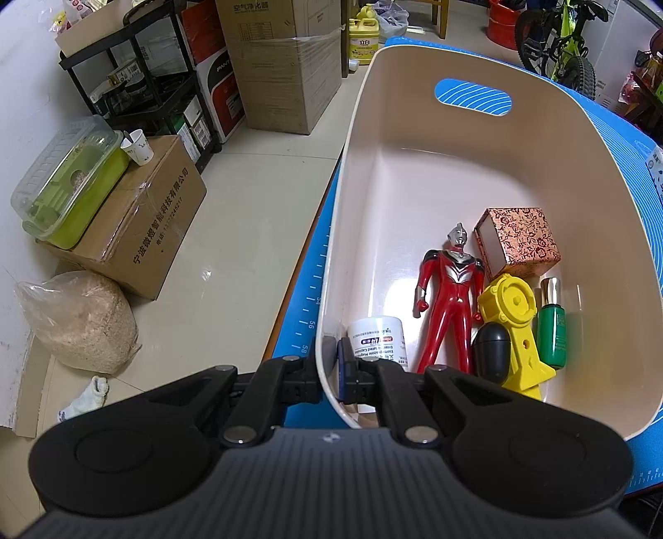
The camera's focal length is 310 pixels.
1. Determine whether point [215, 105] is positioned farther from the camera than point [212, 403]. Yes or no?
yes
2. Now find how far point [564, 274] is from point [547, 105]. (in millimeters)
Around 165mm.
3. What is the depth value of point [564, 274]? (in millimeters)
Estimated at 220mm.
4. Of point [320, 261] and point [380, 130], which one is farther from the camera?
Farther: point [380, 130]
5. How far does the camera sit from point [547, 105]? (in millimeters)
Depth: 214mm.
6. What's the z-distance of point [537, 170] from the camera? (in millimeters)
Point [537, 170] sits about 267mm away.
